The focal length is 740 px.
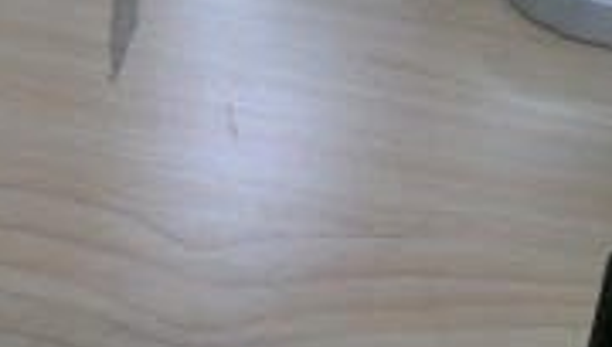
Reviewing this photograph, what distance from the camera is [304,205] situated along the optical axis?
185 mm

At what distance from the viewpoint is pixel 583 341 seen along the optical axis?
0.182 metres

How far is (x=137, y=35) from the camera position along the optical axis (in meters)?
0.223

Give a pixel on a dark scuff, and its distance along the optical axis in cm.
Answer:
(120,8), 23.3 cm

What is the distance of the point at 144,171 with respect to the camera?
173 mm

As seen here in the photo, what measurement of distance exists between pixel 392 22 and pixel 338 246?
13.9 cm

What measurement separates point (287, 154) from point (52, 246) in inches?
2.95

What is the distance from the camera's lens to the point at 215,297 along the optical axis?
0.492ft

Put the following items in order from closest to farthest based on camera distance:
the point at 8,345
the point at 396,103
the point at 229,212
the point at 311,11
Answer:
the point at 8,345 < the point at 229,212 < the point at 396,103 < the point at 311,11

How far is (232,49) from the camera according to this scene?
236 millimetres

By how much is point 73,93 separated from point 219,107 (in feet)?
0.134

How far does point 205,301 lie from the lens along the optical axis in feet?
0.484

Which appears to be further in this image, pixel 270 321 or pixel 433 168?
pixel 433 168

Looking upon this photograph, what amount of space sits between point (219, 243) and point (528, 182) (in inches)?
4.25

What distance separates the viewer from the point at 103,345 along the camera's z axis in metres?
0.129

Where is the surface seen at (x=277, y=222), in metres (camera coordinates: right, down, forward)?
(-0.007, 0.012, 0.176)

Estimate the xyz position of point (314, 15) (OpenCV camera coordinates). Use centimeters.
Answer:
(0.1, -5.5, 27.6)

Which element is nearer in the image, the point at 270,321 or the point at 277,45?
the point at 270,321
